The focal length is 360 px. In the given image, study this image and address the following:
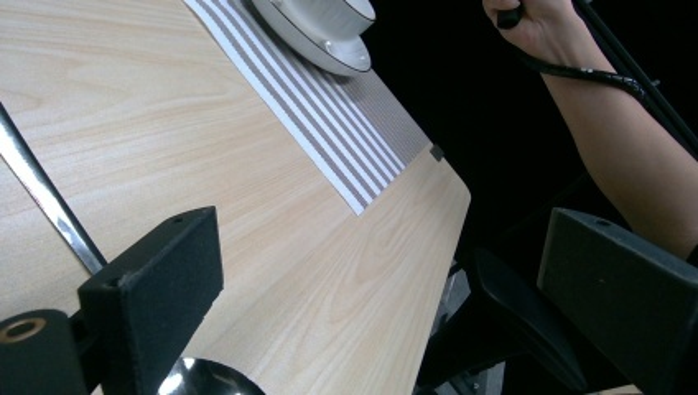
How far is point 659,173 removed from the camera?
14.21 inches

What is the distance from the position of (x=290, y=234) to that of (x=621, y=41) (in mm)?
1188

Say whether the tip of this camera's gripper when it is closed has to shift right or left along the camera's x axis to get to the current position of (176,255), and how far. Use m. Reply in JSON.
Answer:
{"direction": "left", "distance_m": 0.045}

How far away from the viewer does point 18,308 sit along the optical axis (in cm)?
11.4

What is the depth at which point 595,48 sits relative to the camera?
0.370 meters

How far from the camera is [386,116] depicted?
464 millimetres

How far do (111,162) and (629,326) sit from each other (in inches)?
7.66

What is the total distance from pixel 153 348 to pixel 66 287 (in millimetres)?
87

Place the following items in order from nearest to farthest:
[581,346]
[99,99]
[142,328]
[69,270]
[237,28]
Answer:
[142,328]
[69,270]
[99,99]
[237,28]
[581,346]

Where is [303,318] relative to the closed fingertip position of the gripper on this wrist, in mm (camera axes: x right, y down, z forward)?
(-34, 57, 77)

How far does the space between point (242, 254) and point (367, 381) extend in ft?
0.323

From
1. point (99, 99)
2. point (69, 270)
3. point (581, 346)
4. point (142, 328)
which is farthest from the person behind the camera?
point (581, 346)

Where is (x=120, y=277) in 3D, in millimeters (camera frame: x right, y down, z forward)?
(-39, 14, 61)

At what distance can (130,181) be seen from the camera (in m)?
0.165

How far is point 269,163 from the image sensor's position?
0.800 feet

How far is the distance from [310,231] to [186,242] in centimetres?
15.8

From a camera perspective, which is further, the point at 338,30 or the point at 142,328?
the point at 338,30

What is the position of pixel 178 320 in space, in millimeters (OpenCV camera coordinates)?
(-36, 26, 76)

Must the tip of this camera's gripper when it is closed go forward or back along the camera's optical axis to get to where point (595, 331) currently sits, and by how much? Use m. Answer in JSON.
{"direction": "back", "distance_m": 0.035}

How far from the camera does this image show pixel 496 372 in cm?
137.6

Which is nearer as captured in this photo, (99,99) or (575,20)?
(99,99)

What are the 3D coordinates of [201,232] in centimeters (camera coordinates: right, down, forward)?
(-3.5, 0.8, 8.4)

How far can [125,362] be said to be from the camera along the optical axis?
61 mm

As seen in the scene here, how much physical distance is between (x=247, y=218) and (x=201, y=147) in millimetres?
50

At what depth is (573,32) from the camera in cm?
37.0

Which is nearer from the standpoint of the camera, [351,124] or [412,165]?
[351,124]

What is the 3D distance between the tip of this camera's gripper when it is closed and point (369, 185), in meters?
0.215
